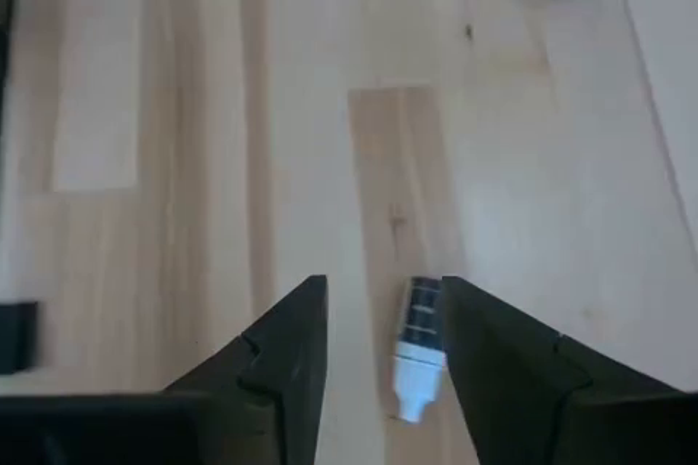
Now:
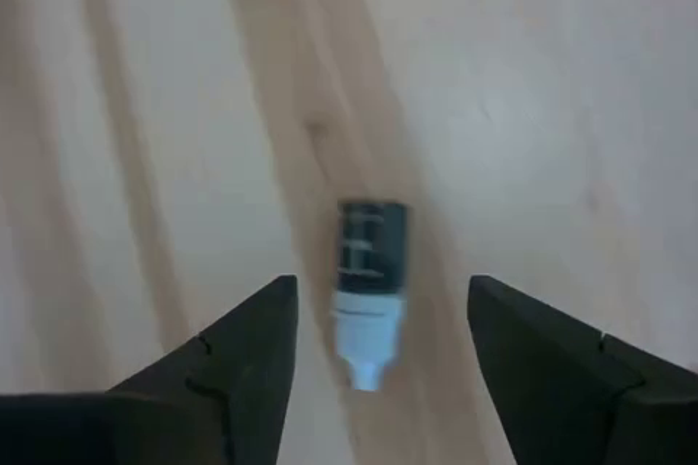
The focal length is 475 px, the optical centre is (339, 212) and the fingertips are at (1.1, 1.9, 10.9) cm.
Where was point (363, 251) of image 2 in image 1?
[425, 314]
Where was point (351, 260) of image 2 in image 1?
[415, 320]
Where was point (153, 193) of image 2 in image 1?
[270, 242]
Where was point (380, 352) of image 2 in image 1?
[425, 393]
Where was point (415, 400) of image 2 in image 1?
[442, 435]
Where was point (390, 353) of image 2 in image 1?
[432, 395]
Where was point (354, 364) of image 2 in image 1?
[404, 399]
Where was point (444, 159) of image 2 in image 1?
[485, 260]
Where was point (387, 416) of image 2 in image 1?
[423, 443]
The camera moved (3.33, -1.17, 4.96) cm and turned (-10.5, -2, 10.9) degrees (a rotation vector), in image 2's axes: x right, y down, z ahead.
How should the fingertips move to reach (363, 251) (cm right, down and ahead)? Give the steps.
Match in image 1: (425, 314)
Lens distortion: small
With the camera's turn undone = (425, 314) rotated by (10.5, 2, -10.9) degrees = (450, 207)
Disparity in x = 450 - 363 = 87 px
Pixels from centre = 450 - 339 = 111 px
Depth = (focal length * move right - pixels from centre * move ahead) / disparity = (475 * 3.33 - 111 * 4.96) / 87 = (1581.75 - 550.56) / 87 = 1031.19 / 87 = 11.9 cm
Right of the camera = (x - centre x) * depth / focal length = (363 - 339) * 11.9 / 475 = 0.6 cm
Down from the camera = (y - centre y) * depth / focal length = (251 - 212) * 11.9 / 475 = 1.0 cm
Offset = (right, down, depth) - fingertips = (0.6, 1.0, 11.9) - (1.1, 1.9, 10.9) = (-0.5, -0.9, 1.0) cm
Between the fingers? maybe
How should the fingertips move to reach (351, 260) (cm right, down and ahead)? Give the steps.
Match in image 1: (415, 320)
Lens distortion: small
With the camera's turn undone = (415, 320) rotated by (10.5, 2, -10.9) degrees = (441, 215)
Disparity in x = 441 - 351 = 90 px
Pixels from centre = 441 - 339 = 102 px
Depth = (focal length * move right - pixels from centre * move ahead) / disparity = (475 * 3.33 - 102 * 4.96) / 90 = (1581.75 - 505.92) / 90 = 1075.83 / 90 = 12.0 cm
Right of the camera = (x - centre x) * depth / focal length = (351 - 339) * 12.0 / 475 = 0.3 cm
Down from the camera = (y - centre y) * depth / focal length = (260 - 212) * 12.0 / 475 = 1.2 cm
Offset = (right, down, depth) - fingertips = (0.3, 1.2, 12.0) - (1.1, 1.9, 10.9) = (-0.8, -0.7, 1.1) cm
Between the fingers? maybe
